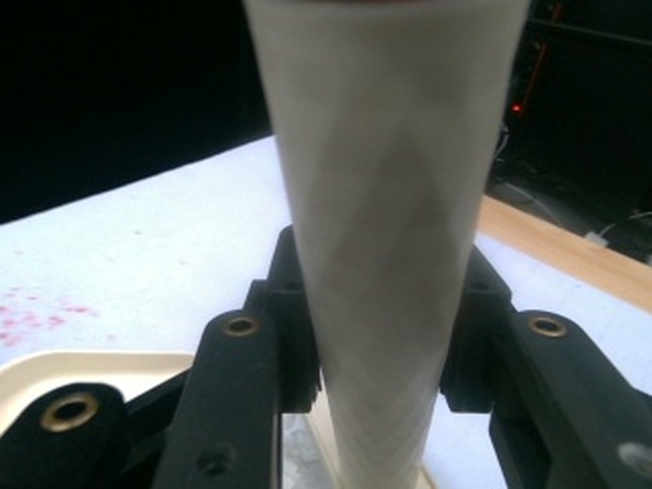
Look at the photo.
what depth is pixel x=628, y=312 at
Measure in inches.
In camera coordinates, pixel x=628, y=312 has a depth of 11.9 inches.
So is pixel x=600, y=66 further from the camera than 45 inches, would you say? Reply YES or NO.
YES
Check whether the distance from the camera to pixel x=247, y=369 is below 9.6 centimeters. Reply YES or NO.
YES
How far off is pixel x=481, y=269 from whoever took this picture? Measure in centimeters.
Seen from the camera, pixel x=481, y=269 lies at a depth of 8.7 centimeters.
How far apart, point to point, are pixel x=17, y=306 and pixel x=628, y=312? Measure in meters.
Pixel x=628, y=312 lies at a distance from pixel x=17, y=306 of about 0.400 meters.
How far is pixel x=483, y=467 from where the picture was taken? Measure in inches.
The range from the camera to pixel x=483, y=467 is 8.2 inches.
